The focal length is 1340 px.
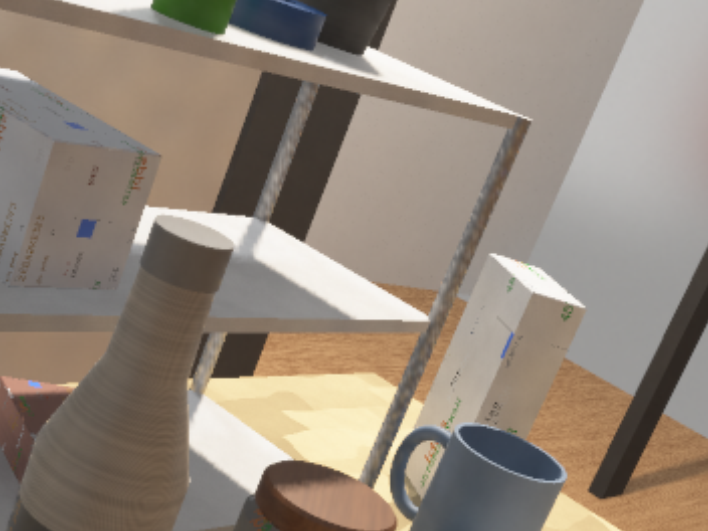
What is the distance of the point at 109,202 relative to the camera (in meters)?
0.636

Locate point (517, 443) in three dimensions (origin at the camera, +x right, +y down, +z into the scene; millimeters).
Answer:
(105, 114, 862)

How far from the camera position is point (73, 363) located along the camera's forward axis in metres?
1.290

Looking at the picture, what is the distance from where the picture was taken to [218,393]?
1.008m

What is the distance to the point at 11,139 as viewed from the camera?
61.2 cm

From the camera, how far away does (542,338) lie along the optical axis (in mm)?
912

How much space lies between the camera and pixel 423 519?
2.709 ft

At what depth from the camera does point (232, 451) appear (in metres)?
0.888

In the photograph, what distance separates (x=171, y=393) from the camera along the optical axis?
1.566 ft

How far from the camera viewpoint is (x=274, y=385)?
1074 mm
